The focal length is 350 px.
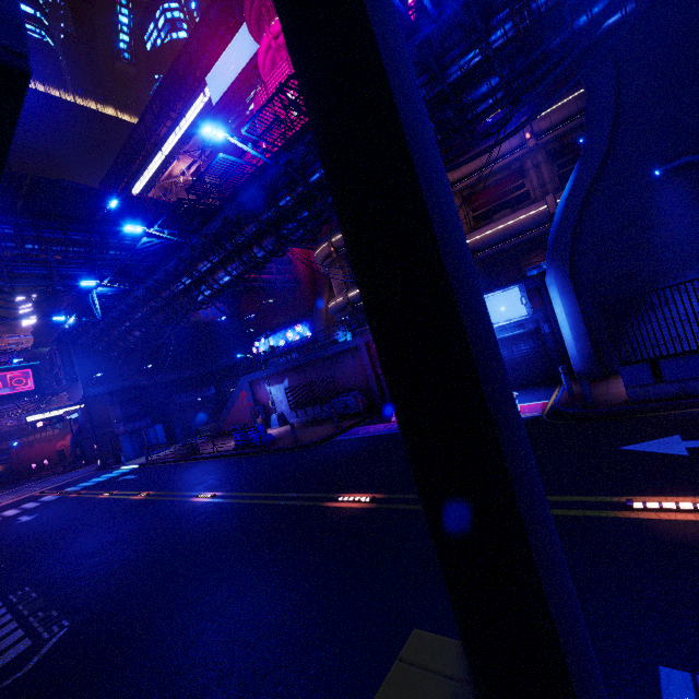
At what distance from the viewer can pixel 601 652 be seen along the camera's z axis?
3400 millimetres

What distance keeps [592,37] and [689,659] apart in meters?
13.6

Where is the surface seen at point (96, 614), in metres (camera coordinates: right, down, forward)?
(-5.03, 5.27, 6.95)

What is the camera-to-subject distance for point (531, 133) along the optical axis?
19.3 metres

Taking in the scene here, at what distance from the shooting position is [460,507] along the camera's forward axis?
650mm

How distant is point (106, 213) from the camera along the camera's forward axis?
2616cm

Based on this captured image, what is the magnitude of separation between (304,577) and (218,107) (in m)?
54.6

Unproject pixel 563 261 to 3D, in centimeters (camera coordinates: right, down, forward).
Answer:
(813, -335, 1330)

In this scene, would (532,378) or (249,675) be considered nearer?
(249,675)

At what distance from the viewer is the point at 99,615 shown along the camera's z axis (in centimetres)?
688

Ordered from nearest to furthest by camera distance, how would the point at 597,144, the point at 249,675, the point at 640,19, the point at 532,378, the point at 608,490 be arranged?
the point at 249,675, the point at 608,490, the point at 640,19, the point at 597,144, the point at 532,378

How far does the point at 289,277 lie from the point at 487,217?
24.9 meters

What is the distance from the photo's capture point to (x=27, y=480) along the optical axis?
54.2m

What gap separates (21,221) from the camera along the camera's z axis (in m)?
23.4

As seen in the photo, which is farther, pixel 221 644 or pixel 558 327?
pixel 558 327

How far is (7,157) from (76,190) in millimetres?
26606

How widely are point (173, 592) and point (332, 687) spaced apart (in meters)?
4.65

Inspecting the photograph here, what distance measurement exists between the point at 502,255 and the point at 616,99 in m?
10.4

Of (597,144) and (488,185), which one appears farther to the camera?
(488,185)

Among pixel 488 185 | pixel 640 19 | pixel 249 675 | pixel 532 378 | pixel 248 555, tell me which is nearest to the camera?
pixel 249 675

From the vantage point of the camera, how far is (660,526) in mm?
4855

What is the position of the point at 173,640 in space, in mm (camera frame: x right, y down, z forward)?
(-2756, 4548, 5461)

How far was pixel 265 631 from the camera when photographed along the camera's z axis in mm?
5051
